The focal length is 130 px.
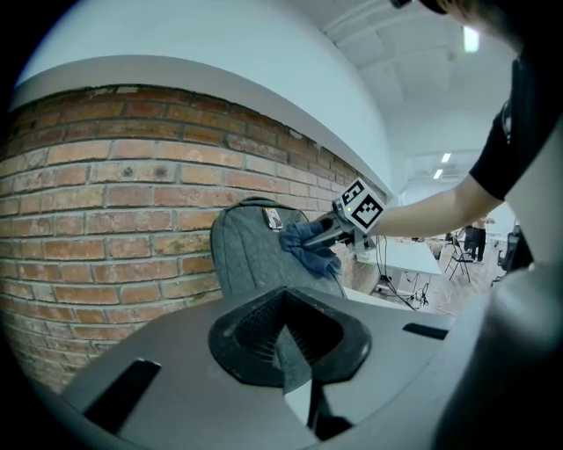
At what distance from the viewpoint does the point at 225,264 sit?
0.215m

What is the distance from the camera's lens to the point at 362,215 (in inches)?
8.74

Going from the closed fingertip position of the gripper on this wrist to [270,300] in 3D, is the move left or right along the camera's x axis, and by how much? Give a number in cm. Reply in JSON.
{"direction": "left", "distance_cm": 1.8}

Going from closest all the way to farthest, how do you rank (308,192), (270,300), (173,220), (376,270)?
(270,300), (173,220), (308,192), (376,270)

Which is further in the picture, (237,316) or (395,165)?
(395,165)

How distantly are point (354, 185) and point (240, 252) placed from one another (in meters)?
0.267

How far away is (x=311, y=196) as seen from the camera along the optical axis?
0.585 meters

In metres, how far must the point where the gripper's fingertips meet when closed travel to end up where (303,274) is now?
0.160

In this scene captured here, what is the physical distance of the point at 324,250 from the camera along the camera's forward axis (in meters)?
0.293

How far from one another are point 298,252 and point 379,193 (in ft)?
5.586

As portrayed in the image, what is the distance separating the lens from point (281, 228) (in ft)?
1.146

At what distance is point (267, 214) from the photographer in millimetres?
352

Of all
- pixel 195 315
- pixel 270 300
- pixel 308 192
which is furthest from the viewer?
pixel 308 192

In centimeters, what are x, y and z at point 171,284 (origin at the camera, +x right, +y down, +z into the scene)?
(-28.5, 15.6, 26.0)

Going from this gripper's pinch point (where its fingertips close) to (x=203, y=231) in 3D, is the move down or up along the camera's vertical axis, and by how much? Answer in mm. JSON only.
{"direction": "up", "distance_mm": 31}

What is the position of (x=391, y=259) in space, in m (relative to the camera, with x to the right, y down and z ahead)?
(0.817, 0.280, 0.830)

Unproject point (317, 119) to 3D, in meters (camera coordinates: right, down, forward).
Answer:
(0.113, -0.354, 0.374)

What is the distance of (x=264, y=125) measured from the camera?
40.8 centimetres

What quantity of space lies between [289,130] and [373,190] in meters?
1.192

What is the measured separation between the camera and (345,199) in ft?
0.843

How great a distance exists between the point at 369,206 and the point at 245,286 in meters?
0.253

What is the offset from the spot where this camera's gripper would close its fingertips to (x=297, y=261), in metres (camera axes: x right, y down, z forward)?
(0.023, 0.030, 0.171)

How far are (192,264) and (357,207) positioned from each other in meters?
0.400

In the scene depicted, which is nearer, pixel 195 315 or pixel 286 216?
pixel 195 315

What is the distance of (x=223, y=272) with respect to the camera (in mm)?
209

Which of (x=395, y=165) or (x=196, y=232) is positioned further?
(x=395, y=165)

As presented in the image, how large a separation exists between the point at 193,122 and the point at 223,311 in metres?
0.439
